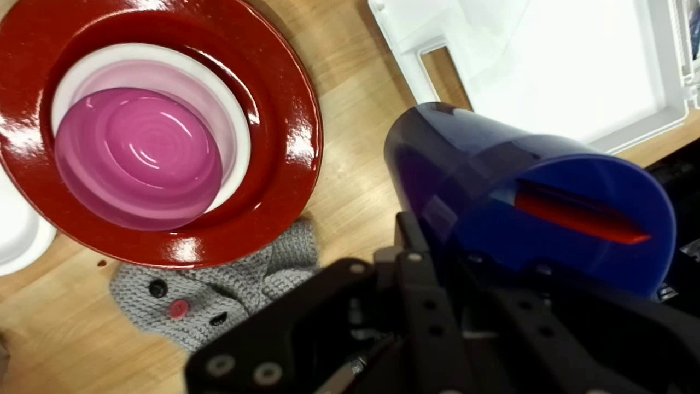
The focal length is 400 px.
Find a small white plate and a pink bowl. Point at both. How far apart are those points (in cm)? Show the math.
Small white plate: at (28, 233), depth ≈ 36.0 cm
Pink bowl: at (137, 151), depth ≈ 34.4 cm
Gap across the image ≈ 12.8 cm
Depth gap = 36.0 − 34.4 = 1.6 cm
Distance = √(gap across the image² + depth gap²) = √(12.8² + 1.6²) = 12.9 cm
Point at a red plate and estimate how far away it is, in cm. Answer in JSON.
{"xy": [54, 30], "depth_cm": 28.9}
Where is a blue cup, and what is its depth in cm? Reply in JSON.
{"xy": [458, 155], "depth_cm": 16.8}
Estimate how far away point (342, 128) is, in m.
0.367
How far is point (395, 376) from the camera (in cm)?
8.2
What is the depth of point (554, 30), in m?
0.344
